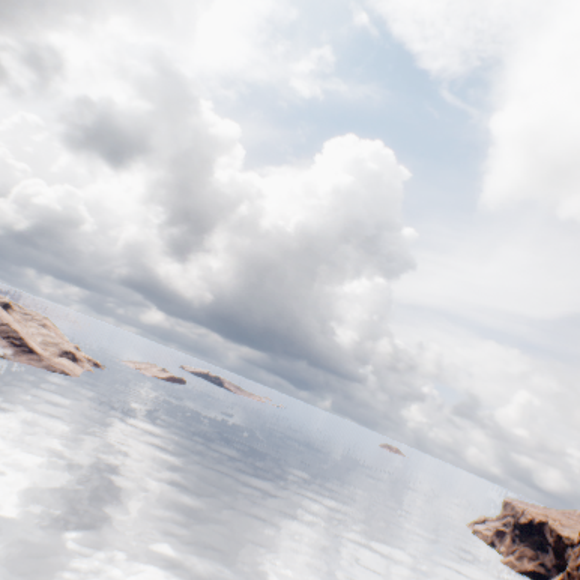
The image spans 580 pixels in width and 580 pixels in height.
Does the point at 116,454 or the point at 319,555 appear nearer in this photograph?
the point at 319,555

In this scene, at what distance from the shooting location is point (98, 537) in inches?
2069

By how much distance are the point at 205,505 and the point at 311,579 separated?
19.1 m

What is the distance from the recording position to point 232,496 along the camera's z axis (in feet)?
276

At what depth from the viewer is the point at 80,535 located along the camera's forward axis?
51.4m

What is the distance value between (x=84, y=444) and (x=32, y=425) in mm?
8394

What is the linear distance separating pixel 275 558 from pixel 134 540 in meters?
19.6

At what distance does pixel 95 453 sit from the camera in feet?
258

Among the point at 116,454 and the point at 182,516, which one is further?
the point at 116,454

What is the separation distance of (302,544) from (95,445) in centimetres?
3612

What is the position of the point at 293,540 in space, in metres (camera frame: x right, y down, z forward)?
(0.82, 35.83, 75.08)

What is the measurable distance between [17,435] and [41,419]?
11.9 metres

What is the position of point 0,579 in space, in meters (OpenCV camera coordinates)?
(-21.74, 21.48, 40.05)

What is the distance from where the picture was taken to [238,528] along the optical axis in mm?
70924

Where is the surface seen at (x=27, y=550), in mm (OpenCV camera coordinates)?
(-22439, 22025, 45242)

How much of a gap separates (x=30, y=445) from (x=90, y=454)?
9205 mm

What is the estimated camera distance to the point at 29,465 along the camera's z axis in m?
63.7

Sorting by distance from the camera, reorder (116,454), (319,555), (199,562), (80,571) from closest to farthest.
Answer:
(80,571), (199,562), (319,555), (116,454)

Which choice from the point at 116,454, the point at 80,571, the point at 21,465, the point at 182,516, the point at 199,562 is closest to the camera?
the point at 80,571

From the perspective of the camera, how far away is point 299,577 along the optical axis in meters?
62.6

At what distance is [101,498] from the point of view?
62547 mm

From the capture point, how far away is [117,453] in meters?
83.0
